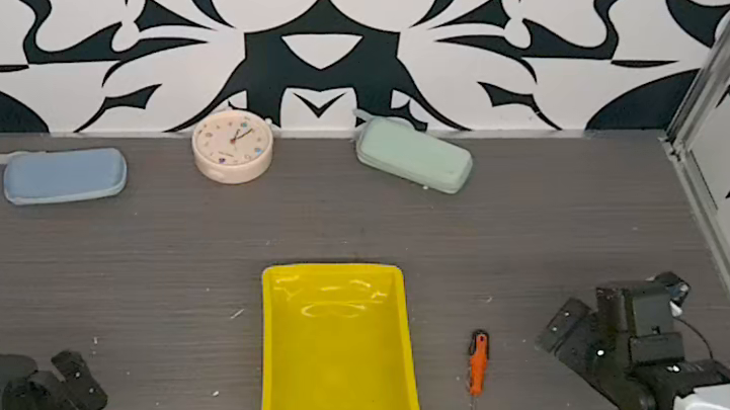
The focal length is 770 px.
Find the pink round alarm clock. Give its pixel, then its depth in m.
(231, 147), 1.185 m
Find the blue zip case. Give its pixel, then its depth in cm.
(64, 173), 115.1 cm
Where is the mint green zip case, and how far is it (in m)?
(425, 158), 1.183 m
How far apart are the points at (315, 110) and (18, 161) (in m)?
0.470
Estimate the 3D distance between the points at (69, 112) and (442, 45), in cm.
60.5
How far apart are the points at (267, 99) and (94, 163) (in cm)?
28.9
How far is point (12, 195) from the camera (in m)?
1.136
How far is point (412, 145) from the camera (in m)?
1.201
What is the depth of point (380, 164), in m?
1.184
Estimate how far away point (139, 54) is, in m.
1.165
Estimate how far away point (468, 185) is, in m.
1.158
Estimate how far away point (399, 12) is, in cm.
111.5
